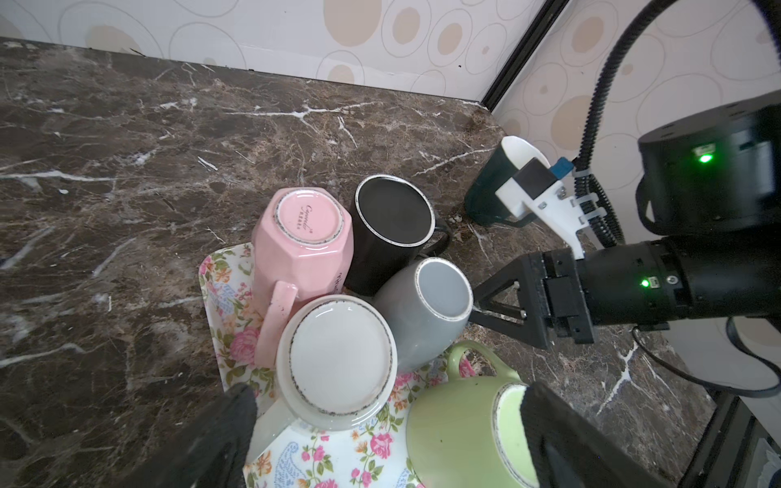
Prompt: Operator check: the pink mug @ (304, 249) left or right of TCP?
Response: left

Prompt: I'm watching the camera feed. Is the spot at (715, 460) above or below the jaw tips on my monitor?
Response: below

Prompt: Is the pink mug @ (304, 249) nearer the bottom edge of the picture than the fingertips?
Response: no

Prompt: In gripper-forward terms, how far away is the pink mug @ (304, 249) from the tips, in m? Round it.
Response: 0.10 m

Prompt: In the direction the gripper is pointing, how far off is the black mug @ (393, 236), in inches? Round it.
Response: 6 in

